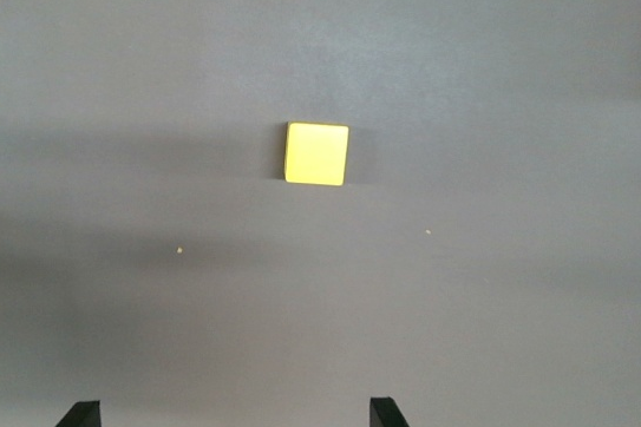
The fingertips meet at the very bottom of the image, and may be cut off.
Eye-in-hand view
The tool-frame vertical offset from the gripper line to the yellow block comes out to 11 cm up.
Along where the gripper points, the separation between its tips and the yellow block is 22 cm.
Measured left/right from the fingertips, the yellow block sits 5 cm right.
